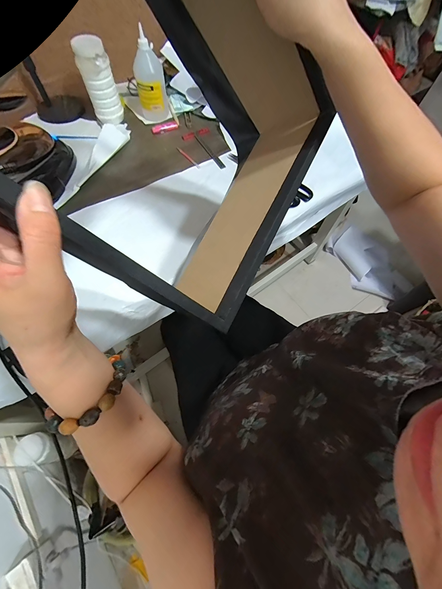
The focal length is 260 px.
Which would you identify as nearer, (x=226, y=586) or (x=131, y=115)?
(x=226, y=586)

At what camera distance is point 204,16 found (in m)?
0.315

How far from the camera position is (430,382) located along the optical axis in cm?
17.6

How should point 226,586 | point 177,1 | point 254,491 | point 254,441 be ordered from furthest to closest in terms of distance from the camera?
1. point 177,1
2. point 254,441
3. point 254,491
4. point 226,586

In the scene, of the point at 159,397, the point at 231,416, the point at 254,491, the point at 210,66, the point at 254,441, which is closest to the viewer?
the point at 254,491

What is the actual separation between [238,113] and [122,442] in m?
0.493

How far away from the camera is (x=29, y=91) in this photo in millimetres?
741

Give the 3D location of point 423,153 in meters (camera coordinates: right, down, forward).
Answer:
(0.231, -0.161, 0.294)

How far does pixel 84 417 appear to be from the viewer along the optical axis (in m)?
0.224

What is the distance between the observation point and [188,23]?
33.2 centimetres

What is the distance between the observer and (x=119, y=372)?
0.848 feet

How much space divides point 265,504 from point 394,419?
10.8 cm

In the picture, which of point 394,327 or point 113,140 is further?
point 113,140

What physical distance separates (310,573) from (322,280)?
1.297m

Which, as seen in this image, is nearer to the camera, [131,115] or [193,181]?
[193,181]

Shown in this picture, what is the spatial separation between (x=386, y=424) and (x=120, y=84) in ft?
3.638

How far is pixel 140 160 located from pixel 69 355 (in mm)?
632

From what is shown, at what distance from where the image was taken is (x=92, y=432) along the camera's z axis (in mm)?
249

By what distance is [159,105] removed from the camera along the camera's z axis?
2.379ft

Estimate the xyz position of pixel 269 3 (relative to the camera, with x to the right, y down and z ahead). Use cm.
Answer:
(4.6, -27.6, 24.4)

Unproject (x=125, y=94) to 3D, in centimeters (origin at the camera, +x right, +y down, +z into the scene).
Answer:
(-30.4, -63.6, 82.0)

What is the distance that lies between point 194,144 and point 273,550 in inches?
32.10

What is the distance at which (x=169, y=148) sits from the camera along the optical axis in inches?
28.05
